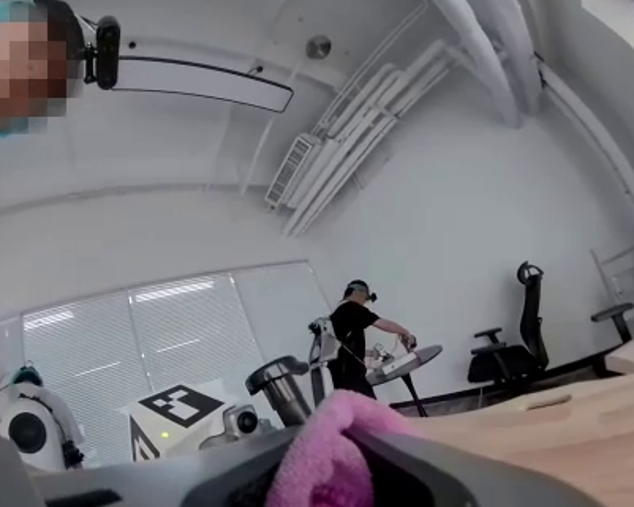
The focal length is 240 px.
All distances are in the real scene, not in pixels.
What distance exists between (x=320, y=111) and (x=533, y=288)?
2.590 metres

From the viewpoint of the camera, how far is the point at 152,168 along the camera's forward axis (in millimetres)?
2327

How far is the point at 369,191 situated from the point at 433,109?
3.606 feet

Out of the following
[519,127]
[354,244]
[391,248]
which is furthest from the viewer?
[354,244]

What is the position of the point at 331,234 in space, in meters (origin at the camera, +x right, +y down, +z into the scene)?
(0.189, -0.258, 3.259)

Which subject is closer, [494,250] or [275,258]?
[494,250]

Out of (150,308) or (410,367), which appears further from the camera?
(150,308)

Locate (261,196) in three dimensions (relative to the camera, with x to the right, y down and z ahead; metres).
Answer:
(-0.780, -0.818, 3.437)

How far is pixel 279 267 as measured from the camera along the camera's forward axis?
299.1cm

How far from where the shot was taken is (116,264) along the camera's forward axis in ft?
6.638

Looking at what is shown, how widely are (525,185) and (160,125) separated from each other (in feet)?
10.294

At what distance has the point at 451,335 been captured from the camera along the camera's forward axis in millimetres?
1979

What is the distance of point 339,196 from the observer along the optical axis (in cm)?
313.8

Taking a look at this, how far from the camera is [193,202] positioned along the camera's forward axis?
284.1 cm

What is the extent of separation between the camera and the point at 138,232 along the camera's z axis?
230.0 centimetres

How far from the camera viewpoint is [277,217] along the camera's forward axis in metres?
3.401

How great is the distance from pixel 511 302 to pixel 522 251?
42.6cm
